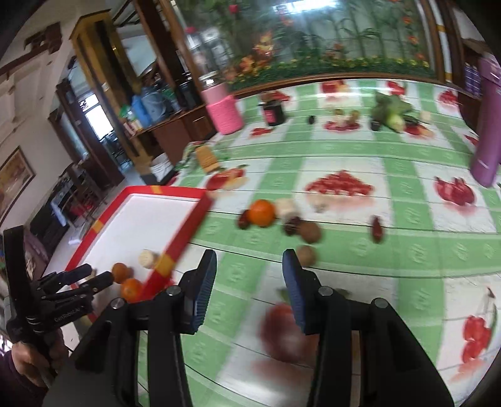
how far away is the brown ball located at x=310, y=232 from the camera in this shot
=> Approx. 0.185 m.
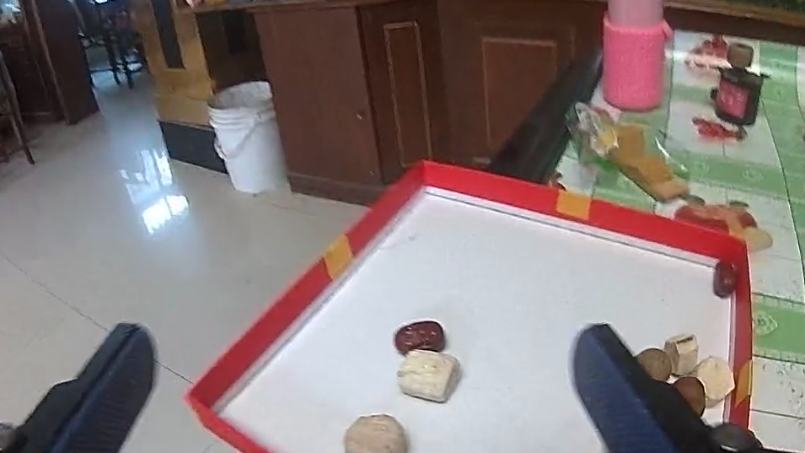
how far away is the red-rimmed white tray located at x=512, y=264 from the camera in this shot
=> Approx. 0.336 m.
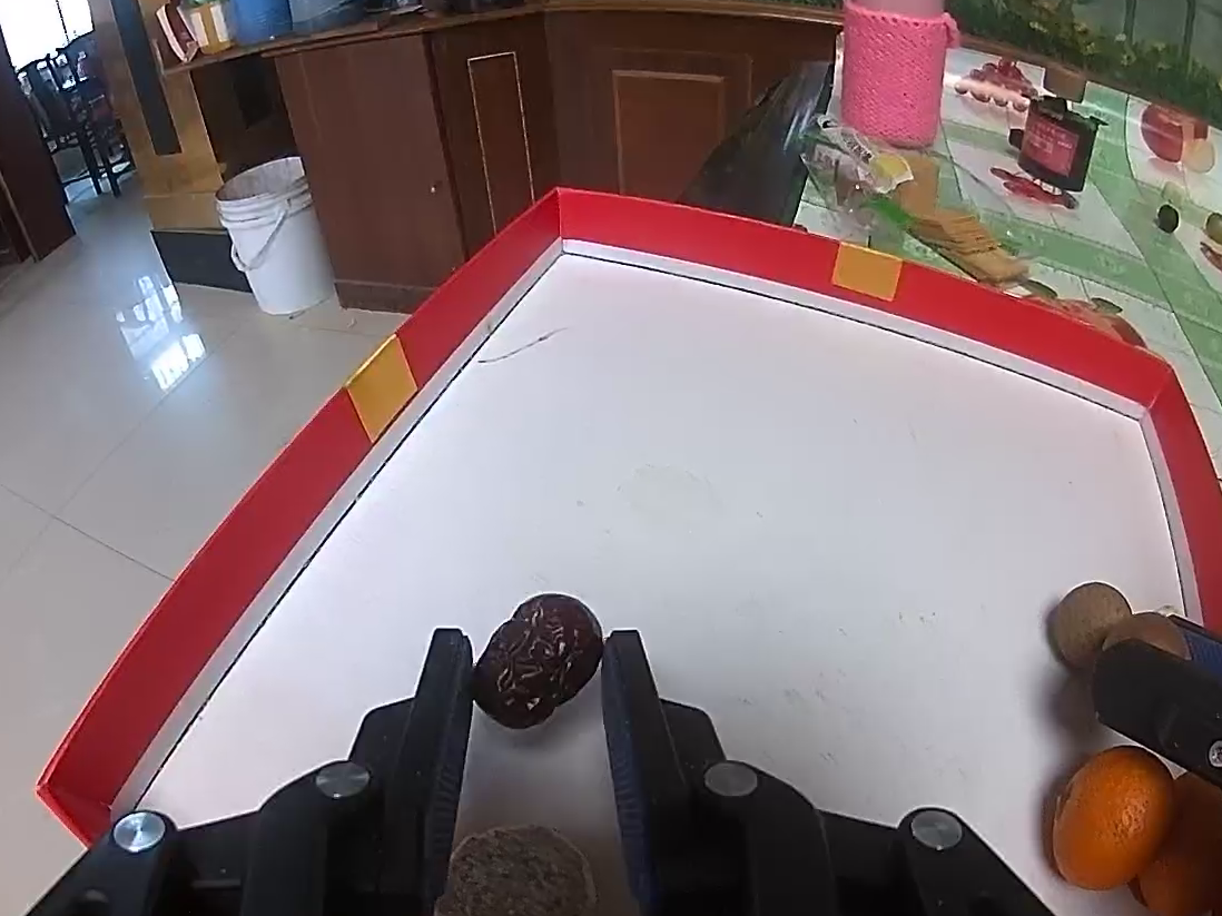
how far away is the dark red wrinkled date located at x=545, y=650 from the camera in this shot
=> Approx. 0.118 m.
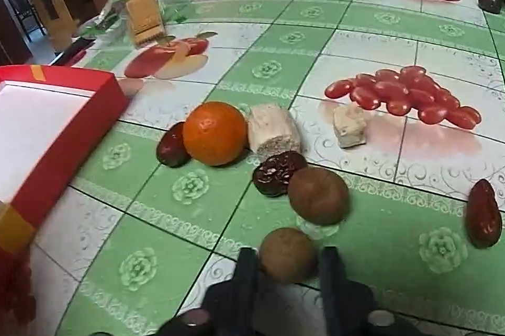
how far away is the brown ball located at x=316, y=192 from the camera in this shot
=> Approx. 0.126 m.
